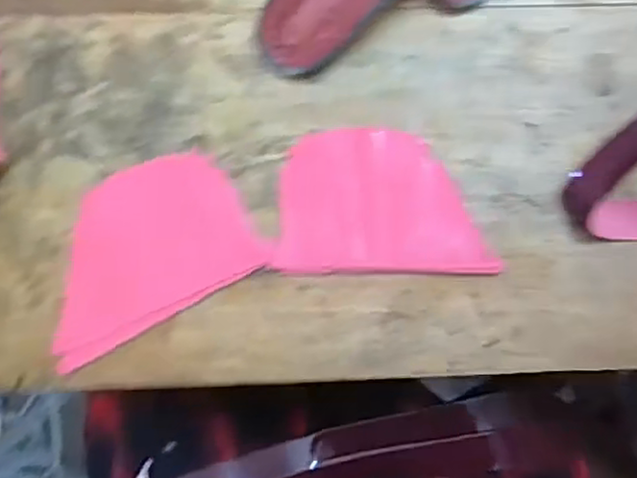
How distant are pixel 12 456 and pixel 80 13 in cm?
86.0

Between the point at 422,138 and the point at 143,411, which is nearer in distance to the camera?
the point at 422,138

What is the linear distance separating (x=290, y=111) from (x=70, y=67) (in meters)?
0.15

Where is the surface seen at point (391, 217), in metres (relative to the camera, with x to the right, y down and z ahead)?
(0.046, -0.013, 0.415)

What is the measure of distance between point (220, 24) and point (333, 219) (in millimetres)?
151

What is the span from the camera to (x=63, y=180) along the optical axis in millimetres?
433

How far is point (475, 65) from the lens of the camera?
16.57 inches

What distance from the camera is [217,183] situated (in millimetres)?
426

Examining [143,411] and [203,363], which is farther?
[143,411]

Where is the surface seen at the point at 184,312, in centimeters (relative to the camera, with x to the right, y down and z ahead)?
(-8.1, 4.4, 41.7)

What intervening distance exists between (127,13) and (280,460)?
13.00 inches

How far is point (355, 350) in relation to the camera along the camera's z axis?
412 millimetres

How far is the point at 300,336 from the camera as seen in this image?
415 mm

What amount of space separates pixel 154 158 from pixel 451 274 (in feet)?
0.67

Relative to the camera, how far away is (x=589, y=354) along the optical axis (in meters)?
0.40

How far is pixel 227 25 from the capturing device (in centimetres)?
43.8

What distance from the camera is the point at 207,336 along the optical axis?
412 millimetres

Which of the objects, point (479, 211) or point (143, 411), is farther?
point (143, 411)

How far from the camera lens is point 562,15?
0.43 metres

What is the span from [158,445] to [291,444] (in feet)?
0.32

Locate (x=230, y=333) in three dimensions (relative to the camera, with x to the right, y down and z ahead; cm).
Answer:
(-5.3, 5.7, 41.2)
